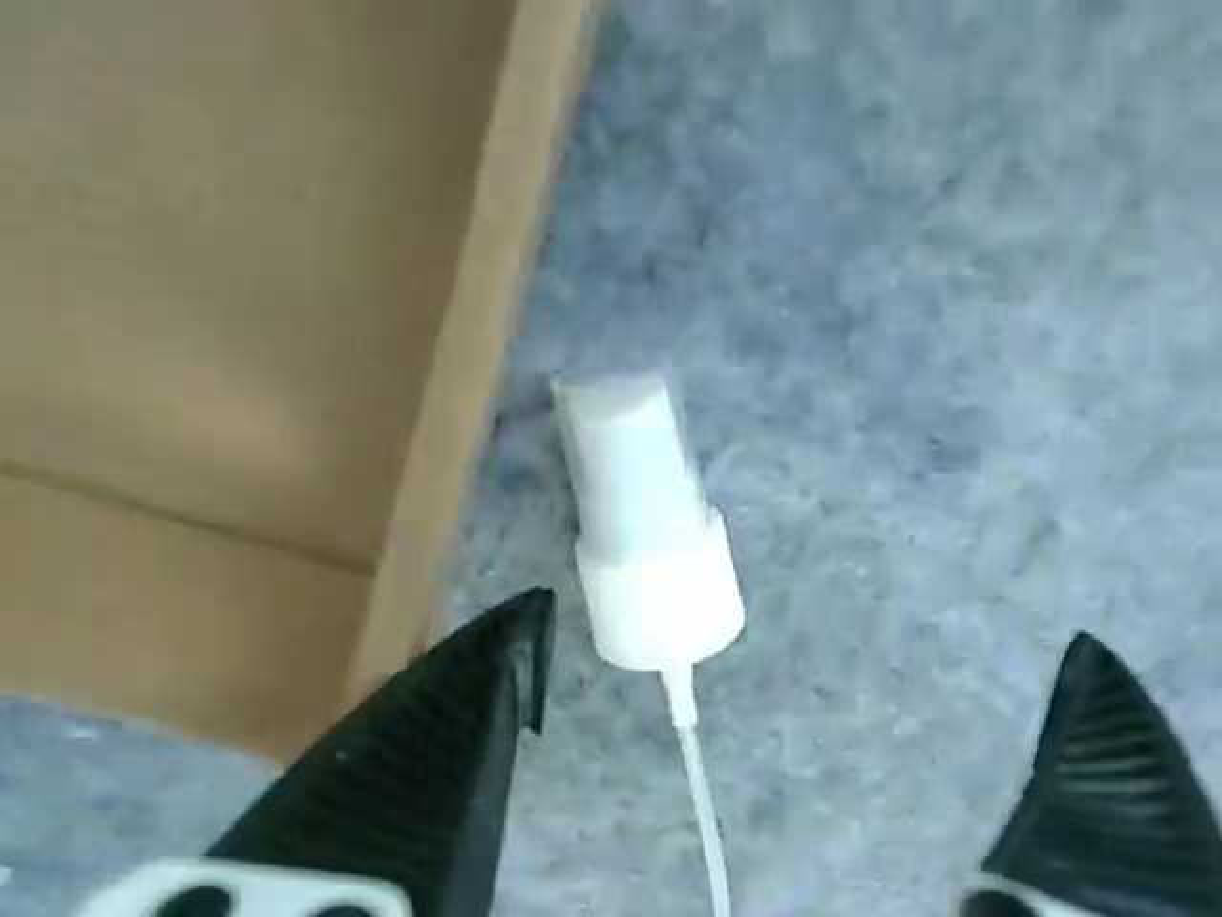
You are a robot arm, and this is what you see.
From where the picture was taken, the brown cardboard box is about 12.0 cm away.
